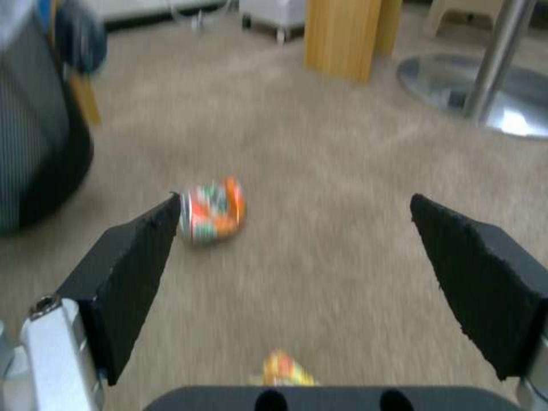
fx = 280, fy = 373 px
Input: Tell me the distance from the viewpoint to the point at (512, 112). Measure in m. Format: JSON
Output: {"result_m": 0.809}
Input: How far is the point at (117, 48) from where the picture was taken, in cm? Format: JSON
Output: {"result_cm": 104.7}
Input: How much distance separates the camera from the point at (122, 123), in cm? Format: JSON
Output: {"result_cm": 68.3}
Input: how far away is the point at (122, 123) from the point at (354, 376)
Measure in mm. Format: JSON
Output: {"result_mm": 667}
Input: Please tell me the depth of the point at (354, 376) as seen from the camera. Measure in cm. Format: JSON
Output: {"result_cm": 32.0}
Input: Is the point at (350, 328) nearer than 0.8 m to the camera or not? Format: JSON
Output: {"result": true}
